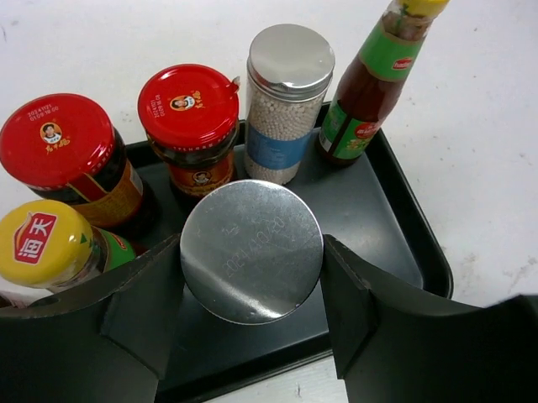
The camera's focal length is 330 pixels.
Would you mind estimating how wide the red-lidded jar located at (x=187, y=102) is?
0.059 m
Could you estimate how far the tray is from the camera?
0.346 m
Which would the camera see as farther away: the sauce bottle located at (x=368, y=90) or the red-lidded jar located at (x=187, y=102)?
the sauce bottle
